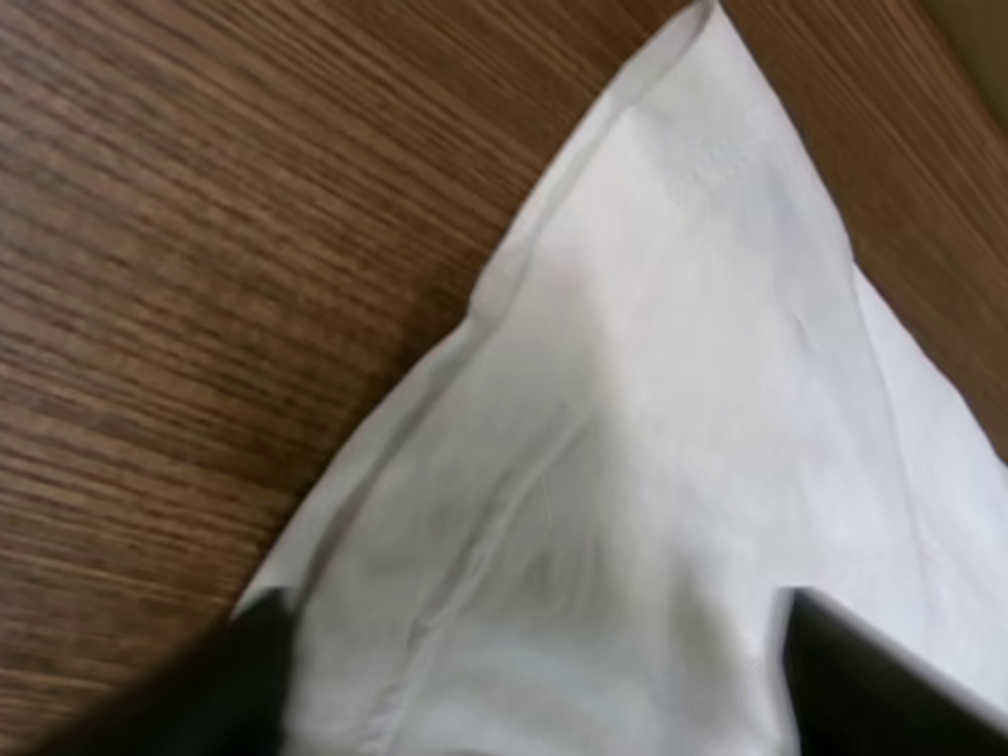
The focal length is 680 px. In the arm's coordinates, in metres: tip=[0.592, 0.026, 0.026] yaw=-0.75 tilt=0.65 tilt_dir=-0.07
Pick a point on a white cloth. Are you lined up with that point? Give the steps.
White cloth: pixel (679, 439)
Spot straight below the gripper: (445, 555)
Error right in the image ≈ 0.053 m
Error up in the image ≈ 0.018 m
Image right, in the arm's axes = (cos(yaw), sin(yaw)) = (cos(-0.75), sin(-0.75)) = (0.732, -0.682)
Image up, in the arm's axes = (-sin(yaw), cos(yaw)) = (0.682, 0.732)
Move = error right × image right + error up × image up = 0.053 × (0.732, -0.682) + 0.018 × (0.682, 0.732) = (0.051, -0.023) m
Goal = tip + move = (0.592, 0.026) + (0.051, -0.023) = (0.643, 0.003) m
Distance to move = √(0.051² + (-0.023)²) = 0.056 m
Lined up (within 0.02 m)? 0.056 ≥ 0.02, so no
